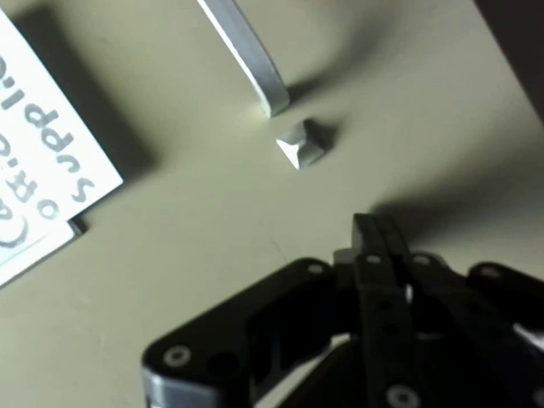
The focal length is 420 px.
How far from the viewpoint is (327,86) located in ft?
0.573

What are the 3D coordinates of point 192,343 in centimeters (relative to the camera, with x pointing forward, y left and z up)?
(9.0, 1.7, -3.0)

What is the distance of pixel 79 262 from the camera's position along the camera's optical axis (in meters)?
0.178

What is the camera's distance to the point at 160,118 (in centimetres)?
17.3

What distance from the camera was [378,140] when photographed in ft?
0.581

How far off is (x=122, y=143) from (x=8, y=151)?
0.042m

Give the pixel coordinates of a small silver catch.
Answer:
(301,144)

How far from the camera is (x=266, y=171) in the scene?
0.581 feet

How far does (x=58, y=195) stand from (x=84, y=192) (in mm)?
10

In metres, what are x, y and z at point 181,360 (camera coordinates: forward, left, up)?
(0.085, 0.018, -0.032)

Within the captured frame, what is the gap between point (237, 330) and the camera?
3.70 inches

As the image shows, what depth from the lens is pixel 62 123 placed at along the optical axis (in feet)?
0.540

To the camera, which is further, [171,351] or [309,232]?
[309,232]

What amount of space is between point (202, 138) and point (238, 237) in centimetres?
4.4

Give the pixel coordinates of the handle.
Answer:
[251,51]

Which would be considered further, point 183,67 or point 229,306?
point 183,67

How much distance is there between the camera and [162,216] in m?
0.177

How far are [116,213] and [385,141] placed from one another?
0.387 ft
